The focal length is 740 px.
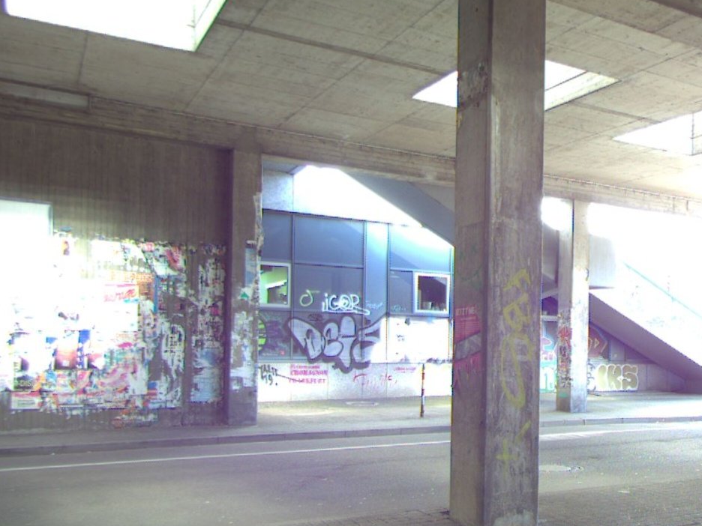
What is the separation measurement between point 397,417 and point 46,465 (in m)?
6.05

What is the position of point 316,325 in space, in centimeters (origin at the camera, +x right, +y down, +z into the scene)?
(-75, 138, 1716)

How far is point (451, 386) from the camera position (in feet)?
17.7

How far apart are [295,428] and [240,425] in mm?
909

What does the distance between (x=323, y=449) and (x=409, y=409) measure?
15.9 ft

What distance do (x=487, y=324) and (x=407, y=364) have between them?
42.2 ft

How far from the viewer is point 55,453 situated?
10.0 meters

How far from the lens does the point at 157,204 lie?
41.6 ft

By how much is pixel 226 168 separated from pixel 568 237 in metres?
7.12

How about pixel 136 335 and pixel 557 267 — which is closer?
pixel 136 335

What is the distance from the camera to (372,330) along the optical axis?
694 inches

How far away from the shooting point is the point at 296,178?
56.3 feet

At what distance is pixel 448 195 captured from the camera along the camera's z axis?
5.54 meters

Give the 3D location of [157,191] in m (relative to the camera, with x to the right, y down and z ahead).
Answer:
(-3.01, -1.06, 12.73)

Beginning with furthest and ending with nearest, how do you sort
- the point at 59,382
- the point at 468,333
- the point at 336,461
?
the point at 59,382 > the point at 336,461 > the point at 468,333

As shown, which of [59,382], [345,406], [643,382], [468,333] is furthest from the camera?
[643,382]

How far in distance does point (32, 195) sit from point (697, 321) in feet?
52.1

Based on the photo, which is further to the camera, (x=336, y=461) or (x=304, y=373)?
(x=304, y=373)

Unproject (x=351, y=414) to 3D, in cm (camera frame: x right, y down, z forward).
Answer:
(2, 267, 1355)

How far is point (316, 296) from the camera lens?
56.2ft

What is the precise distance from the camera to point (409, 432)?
1170 centimetres

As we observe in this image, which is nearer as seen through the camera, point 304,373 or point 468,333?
point 468,333

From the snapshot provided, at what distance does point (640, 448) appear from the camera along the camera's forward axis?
955 cm
